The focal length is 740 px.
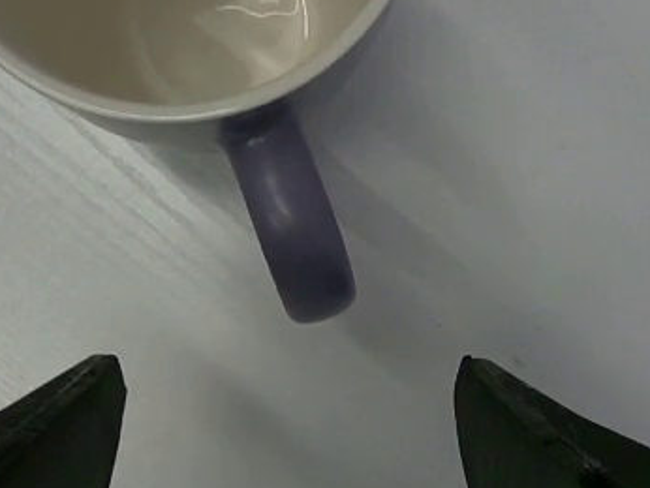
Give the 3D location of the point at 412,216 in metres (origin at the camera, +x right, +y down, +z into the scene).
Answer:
(0.025, -0.008, 0.213)

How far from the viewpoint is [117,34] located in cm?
19.8

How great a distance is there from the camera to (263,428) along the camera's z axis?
0.688 feet

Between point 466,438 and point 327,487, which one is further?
point 327,487

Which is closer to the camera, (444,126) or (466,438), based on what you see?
(466,438)

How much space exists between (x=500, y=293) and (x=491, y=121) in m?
0.049

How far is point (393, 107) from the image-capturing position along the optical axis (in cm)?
21.2

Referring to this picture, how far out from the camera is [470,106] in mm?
214

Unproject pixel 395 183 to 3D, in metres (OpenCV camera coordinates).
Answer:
(0.020, -0.017, 0.212)

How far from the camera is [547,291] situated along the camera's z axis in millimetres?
215

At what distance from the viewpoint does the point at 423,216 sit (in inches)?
8.38

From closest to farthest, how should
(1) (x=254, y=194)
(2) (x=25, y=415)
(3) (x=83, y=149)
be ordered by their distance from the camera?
(2) (x=25, y=415)
(1) (x=254, y=194)
(3) (x=83, y=149)

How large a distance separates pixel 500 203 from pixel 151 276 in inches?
4.00

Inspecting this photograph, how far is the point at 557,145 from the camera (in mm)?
215

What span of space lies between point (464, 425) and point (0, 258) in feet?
0.454

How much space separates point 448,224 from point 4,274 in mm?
127

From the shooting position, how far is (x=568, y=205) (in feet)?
0.707

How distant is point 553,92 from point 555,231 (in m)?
0.040

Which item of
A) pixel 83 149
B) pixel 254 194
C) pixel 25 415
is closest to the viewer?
pixel 25 415

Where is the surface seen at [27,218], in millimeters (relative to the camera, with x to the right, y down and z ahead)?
(-84, -7, 205)

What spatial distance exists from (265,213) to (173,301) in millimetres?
93

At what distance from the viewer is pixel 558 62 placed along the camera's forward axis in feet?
0.707
